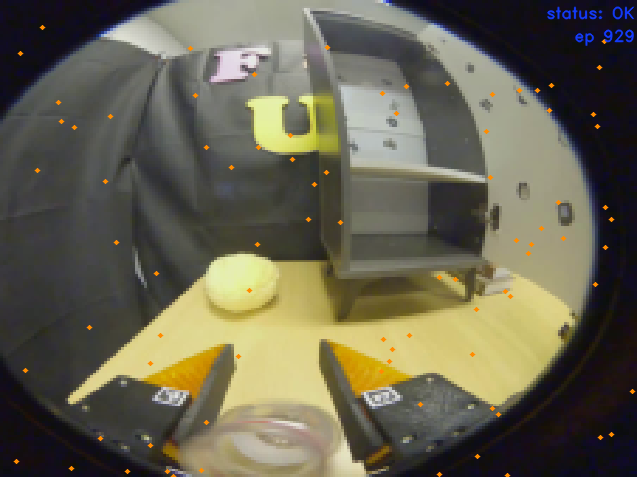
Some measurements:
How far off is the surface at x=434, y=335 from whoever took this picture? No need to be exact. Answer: Around 38cm.
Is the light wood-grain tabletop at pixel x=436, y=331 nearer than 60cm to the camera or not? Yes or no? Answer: Yes.
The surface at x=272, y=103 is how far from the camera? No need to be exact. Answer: Around 72cm.
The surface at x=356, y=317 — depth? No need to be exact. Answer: Around 48cm.
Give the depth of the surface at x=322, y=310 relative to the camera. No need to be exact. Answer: Around 51cm.
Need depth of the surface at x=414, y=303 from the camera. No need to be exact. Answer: Around 52cm.
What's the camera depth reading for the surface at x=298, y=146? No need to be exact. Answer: Around 76cm.
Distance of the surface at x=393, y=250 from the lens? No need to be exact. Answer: Around 53cm.
